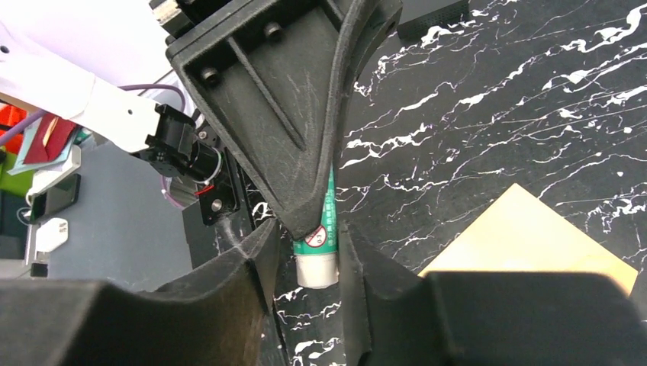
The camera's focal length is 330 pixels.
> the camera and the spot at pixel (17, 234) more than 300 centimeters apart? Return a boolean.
False
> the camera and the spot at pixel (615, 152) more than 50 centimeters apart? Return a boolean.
False
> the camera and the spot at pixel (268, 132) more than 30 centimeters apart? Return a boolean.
False
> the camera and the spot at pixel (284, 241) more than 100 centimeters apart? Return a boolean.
False
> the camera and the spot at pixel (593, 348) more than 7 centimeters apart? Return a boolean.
False
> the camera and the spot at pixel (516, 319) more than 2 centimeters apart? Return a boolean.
True
